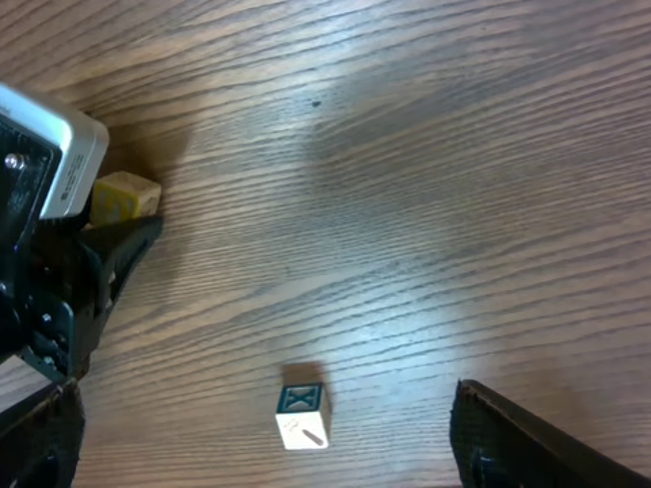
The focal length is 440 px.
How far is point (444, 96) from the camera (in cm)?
22.6
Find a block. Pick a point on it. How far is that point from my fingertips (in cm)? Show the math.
Where the fingertips would meet: at (263, 403), depth ≈ 9.5 cm
Block: at (303, 415), depth ≈ 28.3 cm
Forward = object depth - fingertip depth = 28.3 - 9.5 = 18.8 cm
Right of the fingertips ≈ 2.5 cm
Down from the fingertips ≈ 7.7 cm
Distance = √(forward² + right² + down²) = √(18.8² + 2.5² + 7.7²) = 20.5 cm
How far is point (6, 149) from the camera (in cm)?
16.0
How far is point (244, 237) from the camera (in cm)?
27.9
